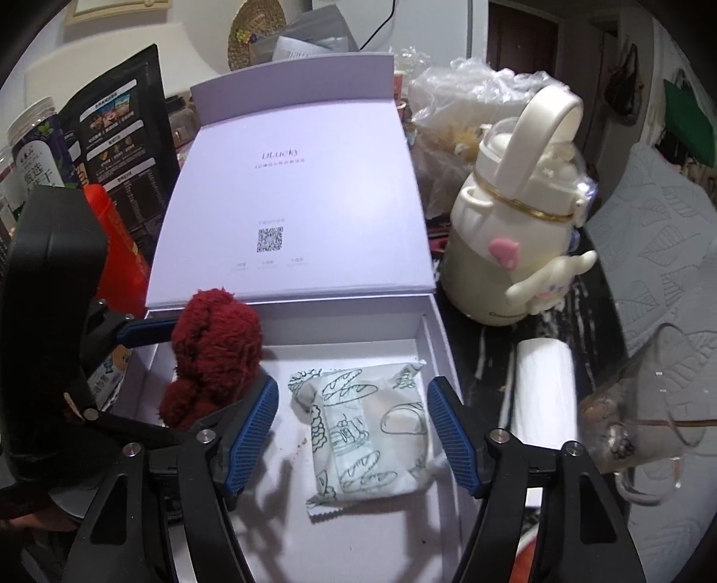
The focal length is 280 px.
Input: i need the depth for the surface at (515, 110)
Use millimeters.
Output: It's about 180 mm away.
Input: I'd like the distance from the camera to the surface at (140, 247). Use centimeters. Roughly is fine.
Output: Somewhere near 26 cm.
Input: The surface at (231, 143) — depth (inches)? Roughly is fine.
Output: The camera is 9 in from the surface at (231, 143).
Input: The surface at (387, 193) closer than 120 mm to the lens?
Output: no
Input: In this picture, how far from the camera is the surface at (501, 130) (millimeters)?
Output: Estimated at 138 mm.
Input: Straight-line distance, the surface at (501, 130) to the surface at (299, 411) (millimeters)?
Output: 242 mm
